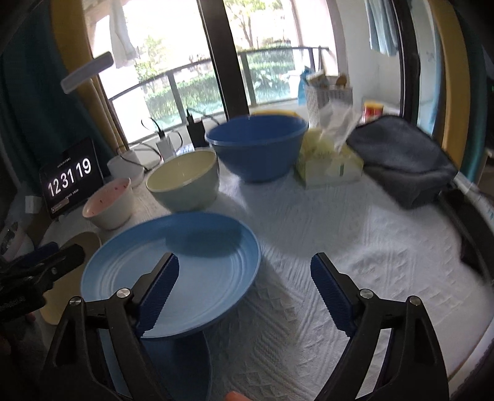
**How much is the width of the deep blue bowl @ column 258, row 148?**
12.2 cm

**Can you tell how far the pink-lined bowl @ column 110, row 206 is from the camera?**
It's 25.4 cm away.

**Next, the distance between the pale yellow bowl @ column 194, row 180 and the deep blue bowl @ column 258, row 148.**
About 8.9 cm apart.

